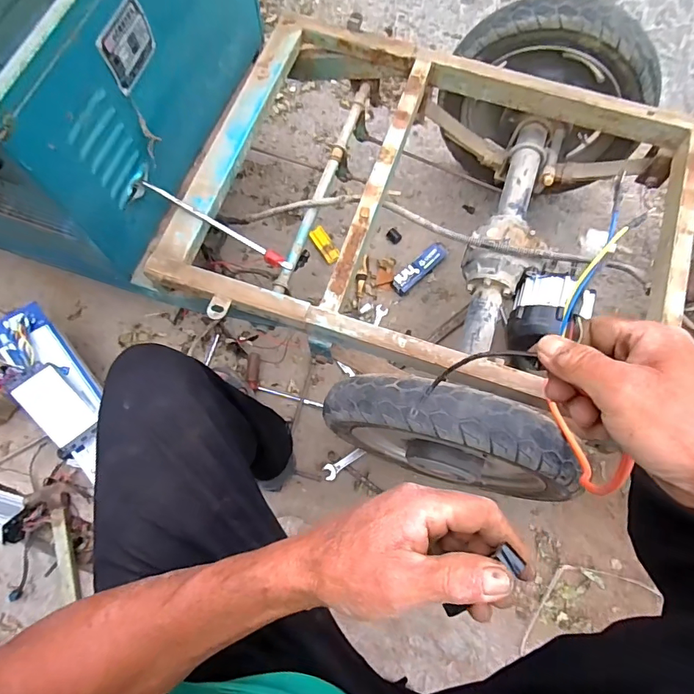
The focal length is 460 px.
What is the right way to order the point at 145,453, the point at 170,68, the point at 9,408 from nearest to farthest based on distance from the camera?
the point at 145,453 → the point at 170,68 → the point at 9,408

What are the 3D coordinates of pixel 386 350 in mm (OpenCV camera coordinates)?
(61, 8, 686)

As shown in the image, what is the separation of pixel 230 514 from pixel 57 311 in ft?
3.039

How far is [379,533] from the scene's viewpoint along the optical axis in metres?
0.248

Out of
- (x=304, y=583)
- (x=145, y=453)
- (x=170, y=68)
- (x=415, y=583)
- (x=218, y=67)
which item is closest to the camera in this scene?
(x=415, y=583)

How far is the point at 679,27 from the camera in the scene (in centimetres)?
135.8

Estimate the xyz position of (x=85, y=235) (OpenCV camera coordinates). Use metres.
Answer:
(-0.399, -0.166, 0.734)

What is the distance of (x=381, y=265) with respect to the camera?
1.112 metres

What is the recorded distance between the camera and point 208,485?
0.438 meters

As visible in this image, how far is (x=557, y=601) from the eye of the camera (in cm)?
83.4

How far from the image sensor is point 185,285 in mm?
735

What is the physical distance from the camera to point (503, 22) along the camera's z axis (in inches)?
33.48

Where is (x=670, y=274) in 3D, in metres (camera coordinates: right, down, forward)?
(0.510, -0.111, 0.709)

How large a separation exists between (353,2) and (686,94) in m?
0.974

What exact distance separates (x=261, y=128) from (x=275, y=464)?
0.896 m

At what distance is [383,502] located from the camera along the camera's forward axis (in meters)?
0.266

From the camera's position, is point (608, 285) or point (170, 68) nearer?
point (170, 68)

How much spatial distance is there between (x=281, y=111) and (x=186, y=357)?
3.290 feet

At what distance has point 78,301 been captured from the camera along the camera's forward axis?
1143mm

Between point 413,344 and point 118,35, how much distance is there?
565mm

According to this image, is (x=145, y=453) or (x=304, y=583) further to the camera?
(x=145, y=453)

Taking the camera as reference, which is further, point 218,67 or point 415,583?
point 218,67

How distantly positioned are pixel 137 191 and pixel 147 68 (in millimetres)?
172
